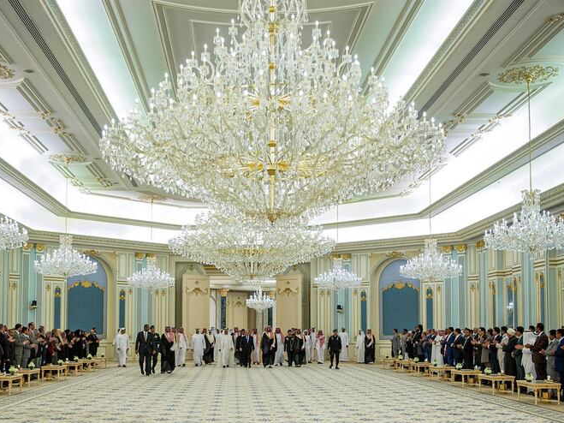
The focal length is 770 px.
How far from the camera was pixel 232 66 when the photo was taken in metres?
8.80

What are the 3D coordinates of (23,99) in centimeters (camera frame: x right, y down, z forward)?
(-436, -189, 1292)

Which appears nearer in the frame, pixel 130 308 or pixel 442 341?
pixel 442 341

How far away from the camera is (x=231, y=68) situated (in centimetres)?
880

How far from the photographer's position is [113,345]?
26.0 meters

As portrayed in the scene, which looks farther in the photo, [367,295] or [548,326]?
[367,295]

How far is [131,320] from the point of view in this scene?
26108 mm

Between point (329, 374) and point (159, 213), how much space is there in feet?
34.9

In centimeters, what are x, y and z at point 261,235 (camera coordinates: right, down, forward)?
(-51, 58, 1904)

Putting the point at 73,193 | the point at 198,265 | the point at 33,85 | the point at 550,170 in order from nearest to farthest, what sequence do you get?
the point at 33,85 → the point at 550,170 → the point at 73,193 → the point at 198,265

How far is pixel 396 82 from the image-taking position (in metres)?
13.2

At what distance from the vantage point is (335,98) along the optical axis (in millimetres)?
8957

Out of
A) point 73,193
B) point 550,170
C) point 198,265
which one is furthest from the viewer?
point 198,265

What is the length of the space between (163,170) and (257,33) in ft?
8.25

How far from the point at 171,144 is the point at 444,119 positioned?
22.0 feet

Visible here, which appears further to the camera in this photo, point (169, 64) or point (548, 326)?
point (548, 326)

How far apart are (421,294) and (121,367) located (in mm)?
9837

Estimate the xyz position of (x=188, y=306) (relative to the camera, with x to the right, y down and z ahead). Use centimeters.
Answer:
(-341, 345, 2803)

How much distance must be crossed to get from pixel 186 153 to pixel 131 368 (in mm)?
14094

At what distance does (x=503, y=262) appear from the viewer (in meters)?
20.8

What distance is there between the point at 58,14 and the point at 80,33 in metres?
1.43

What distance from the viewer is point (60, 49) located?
1020 centimetres

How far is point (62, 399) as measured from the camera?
1302 centimetres
